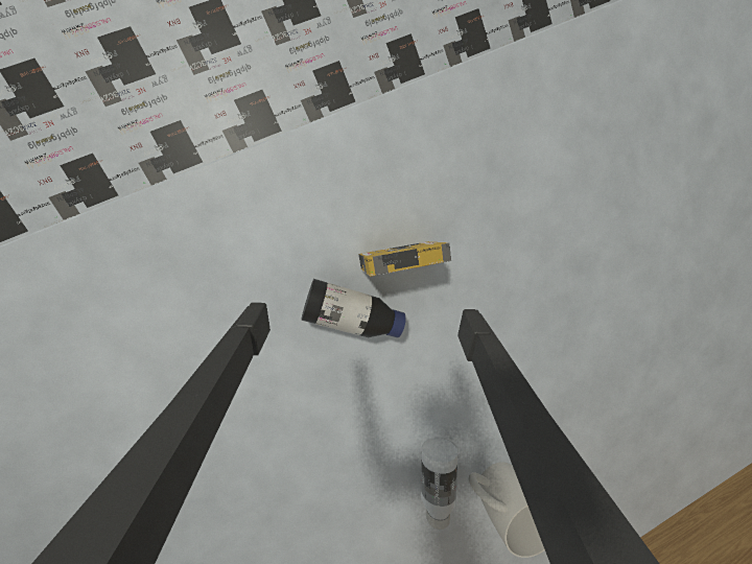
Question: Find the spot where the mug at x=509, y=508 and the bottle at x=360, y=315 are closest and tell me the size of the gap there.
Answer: 21 cm

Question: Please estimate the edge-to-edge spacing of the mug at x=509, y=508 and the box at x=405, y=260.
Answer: 28 cm

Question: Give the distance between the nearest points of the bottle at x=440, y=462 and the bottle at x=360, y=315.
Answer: 16 cm

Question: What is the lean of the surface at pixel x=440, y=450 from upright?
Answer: 0 degrees

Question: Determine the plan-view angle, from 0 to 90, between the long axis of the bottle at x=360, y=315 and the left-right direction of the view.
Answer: 19 degrees

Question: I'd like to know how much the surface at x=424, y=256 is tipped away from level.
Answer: 0 degrees

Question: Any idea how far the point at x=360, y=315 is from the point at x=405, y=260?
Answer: 7 cm

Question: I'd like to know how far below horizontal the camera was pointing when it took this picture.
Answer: 75 degrees

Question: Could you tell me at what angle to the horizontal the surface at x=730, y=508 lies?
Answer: 90 degrees

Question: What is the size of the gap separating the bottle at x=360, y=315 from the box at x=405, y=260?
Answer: 2 cm

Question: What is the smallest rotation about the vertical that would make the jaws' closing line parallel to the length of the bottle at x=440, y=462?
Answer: 87 degrees

